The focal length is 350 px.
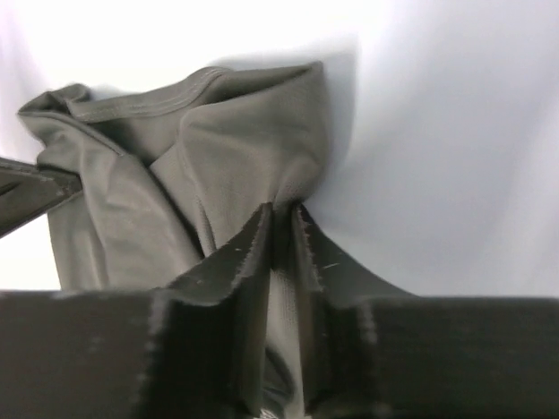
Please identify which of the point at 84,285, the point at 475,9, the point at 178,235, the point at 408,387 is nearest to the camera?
the point at 408,387

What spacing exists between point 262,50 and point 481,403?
0.165 meters

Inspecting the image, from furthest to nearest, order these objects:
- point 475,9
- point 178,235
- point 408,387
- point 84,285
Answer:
1. point 84,285
2. point 178,235
3. point 475,9
4. point 408,387

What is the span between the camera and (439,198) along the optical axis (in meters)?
0.128

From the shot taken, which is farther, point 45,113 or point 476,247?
point 45,113

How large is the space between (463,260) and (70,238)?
0.235m

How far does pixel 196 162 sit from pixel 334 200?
0.210ft

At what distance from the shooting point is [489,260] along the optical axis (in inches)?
4.78

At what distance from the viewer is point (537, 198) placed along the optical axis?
0.113 m

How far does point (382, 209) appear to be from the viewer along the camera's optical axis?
0.139m

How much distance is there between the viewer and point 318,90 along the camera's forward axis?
0.455ft

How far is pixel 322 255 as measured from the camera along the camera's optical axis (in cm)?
9.0

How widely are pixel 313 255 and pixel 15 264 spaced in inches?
13.45

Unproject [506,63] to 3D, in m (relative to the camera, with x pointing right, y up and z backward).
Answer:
(0.076, 0.049, -0.115)

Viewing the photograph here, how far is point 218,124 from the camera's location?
5.85 inches

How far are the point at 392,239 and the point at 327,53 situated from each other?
8.3cm

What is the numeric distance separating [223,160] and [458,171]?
9.4cm

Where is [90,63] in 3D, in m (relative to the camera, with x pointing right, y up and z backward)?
(-0.130, 0.100, -0.232)

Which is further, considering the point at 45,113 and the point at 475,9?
the point at 45,113

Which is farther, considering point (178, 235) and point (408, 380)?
point (178, 235)

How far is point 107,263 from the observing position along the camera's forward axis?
22.3 cm

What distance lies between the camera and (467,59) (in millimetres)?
120

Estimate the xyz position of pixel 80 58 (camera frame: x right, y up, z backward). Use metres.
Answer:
(-0.140, 0.106, -0.238)
